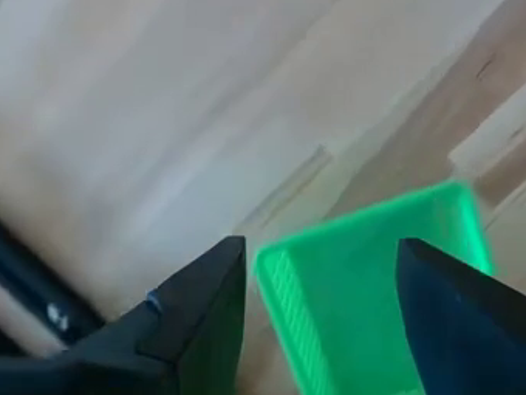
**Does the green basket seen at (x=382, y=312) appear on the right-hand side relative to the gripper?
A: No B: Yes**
B

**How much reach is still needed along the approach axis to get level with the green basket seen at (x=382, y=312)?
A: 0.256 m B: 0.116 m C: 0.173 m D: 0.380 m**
C

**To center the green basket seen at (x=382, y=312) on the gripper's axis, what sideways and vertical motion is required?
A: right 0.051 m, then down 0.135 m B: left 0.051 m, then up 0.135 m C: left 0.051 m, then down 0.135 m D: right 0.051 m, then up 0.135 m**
A

